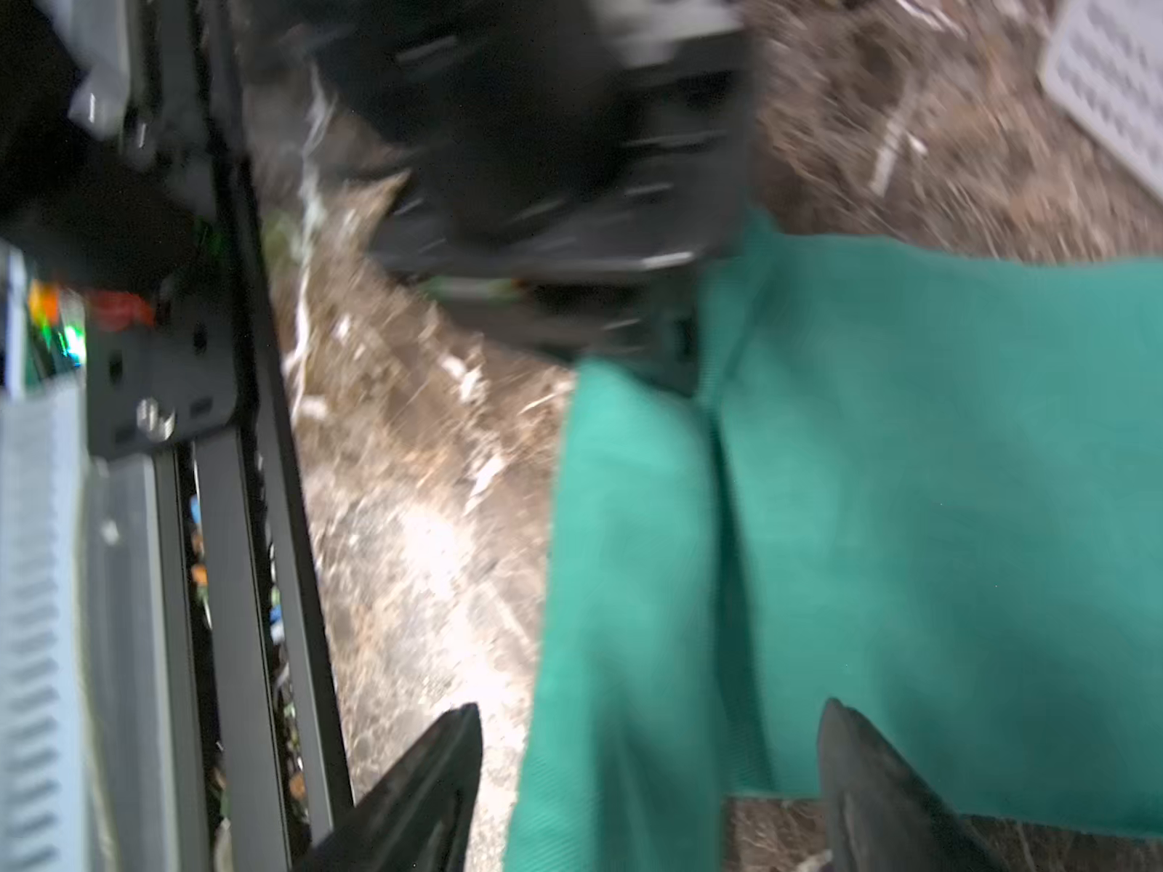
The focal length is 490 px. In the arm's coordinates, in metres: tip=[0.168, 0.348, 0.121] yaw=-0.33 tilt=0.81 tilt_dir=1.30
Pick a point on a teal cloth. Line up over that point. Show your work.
Teal cloth: pixel (982, 510)
Where the gripper would land: (663, 675)
Gap right in the image ≈ 0.125 m
Gap up in the image ≈ 0.058 m
Image right, in the arm's axes = (cos(yaw), sin(yaw)) = (cos(-0.33), sin(-0.33)) = (0.946, -0.324)
Image up, in the arm's axes = (-sin(yaw), cos(yaw)) = (0.324, 0.946)
Move = gap right * image right + gap up * image up = 0.125 * (0.946, -0.324) + 0.058 * (0.324, 0.946) = (0.137, 0.014) m
New position = tip + move = (0.168, 0.348) + (0.137, 0.014) = (0.305, 0.362) m
Length of the move = sqrt(0.137^2 + 0.014^2) = 0.138 m
Lined up before moving (within 0.02 m)? 0.138 >= 0.02, so no
